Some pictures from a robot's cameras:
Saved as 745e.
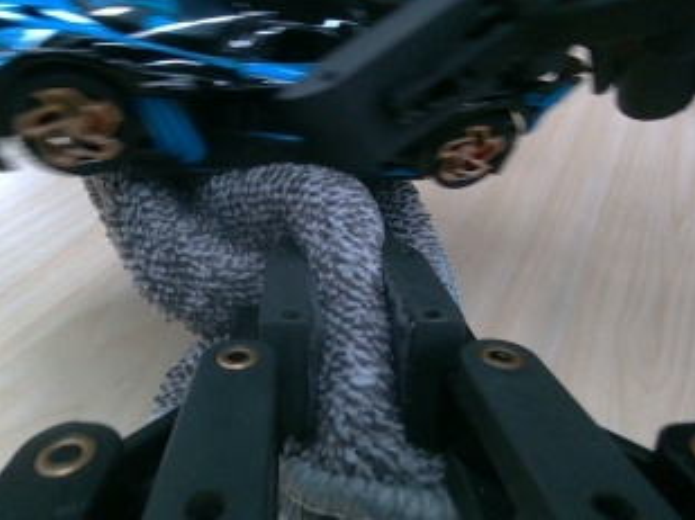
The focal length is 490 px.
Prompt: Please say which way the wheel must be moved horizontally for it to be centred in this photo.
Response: right

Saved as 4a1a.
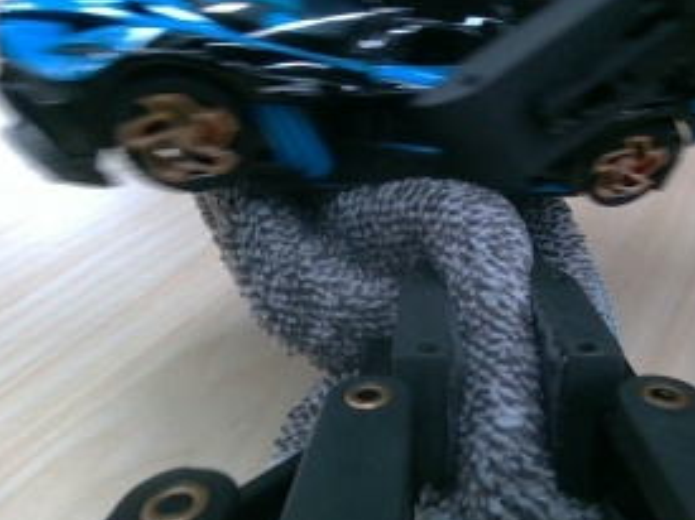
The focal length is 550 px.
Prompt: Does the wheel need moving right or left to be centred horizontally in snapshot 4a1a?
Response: right

